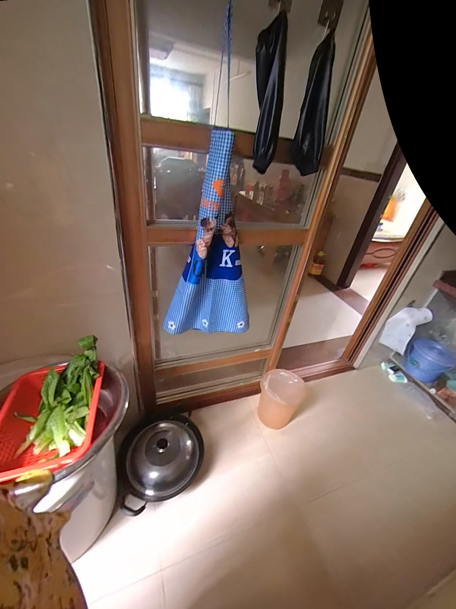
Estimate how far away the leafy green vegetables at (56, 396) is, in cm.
65.3
